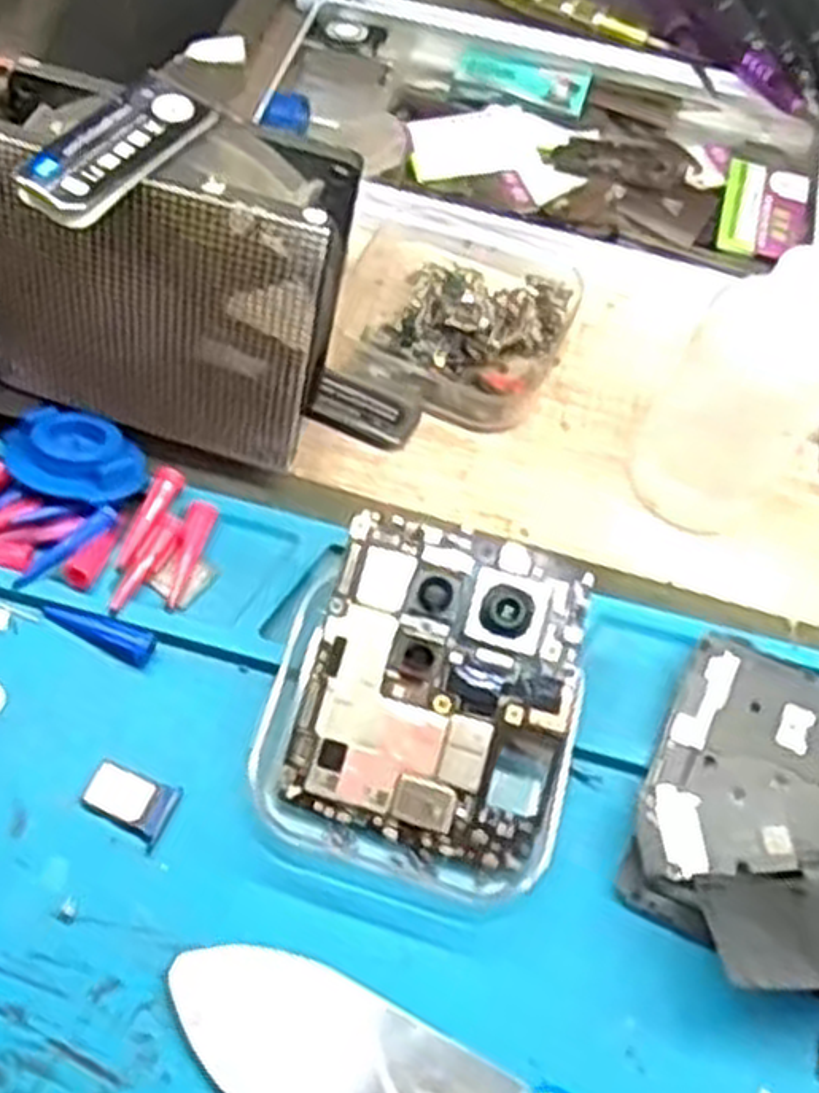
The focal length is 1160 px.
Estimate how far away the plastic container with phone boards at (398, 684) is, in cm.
24.6
